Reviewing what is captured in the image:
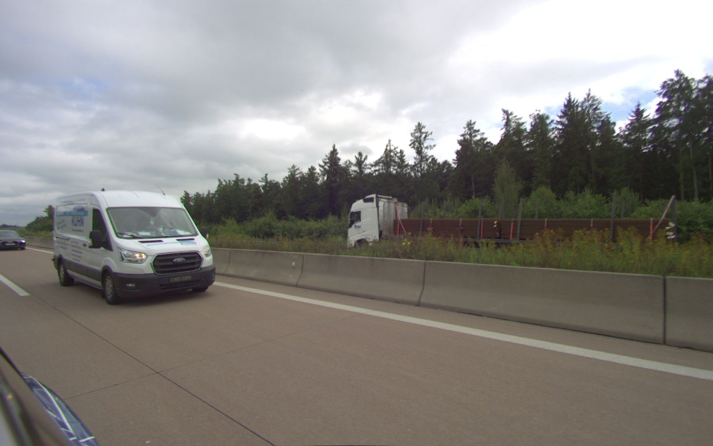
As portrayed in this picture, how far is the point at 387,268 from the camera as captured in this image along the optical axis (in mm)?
7580

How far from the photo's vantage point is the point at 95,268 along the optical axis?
9.61 meters

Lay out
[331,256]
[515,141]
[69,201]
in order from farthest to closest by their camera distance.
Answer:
[515,141], [69,201], [331,256]

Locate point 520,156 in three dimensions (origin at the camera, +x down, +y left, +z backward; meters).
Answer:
(-12.46, -33.32, -72.74)

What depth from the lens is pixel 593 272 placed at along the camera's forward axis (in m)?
5.24

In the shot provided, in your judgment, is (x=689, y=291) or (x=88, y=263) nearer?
(x=689, y=291)

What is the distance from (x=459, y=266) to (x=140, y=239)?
9118 millimetres

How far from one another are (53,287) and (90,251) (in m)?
1.33

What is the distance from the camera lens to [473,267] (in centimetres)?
639

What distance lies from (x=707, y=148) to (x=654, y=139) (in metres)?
6.70

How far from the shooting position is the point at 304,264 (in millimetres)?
9248

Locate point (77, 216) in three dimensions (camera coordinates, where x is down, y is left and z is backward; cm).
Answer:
(-14, 836, -1132)

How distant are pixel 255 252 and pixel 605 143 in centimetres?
7357

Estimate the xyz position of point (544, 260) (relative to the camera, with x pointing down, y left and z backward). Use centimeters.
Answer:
(65, -335, -640)

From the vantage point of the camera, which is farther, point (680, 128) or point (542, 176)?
point (542, 176)

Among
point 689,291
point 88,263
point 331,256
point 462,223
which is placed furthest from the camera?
point 462,223

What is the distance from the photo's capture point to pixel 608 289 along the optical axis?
200 inches

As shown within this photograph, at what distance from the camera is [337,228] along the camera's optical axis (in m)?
68.2

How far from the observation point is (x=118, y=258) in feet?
32.8

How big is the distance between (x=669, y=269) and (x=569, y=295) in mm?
1349

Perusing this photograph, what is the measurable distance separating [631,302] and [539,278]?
1149 mm

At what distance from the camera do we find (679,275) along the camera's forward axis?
15.3 ft

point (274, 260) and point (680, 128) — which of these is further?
point (680, 128)
